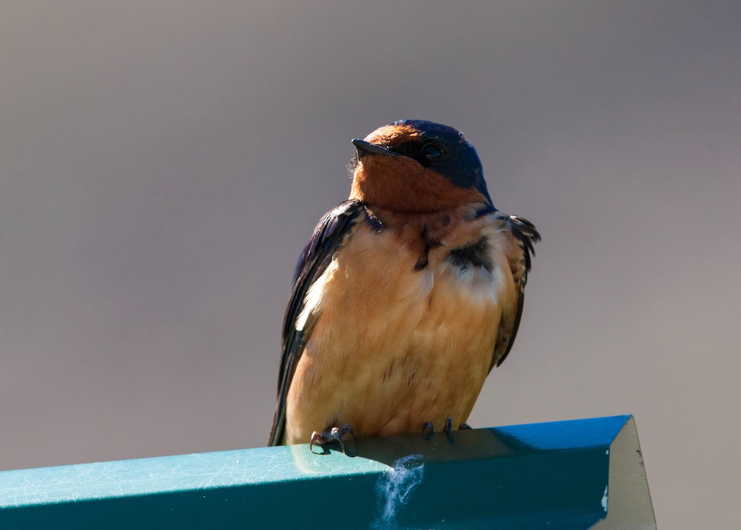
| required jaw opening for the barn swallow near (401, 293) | 6 centimetres |
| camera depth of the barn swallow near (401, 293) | 31 centimetres |
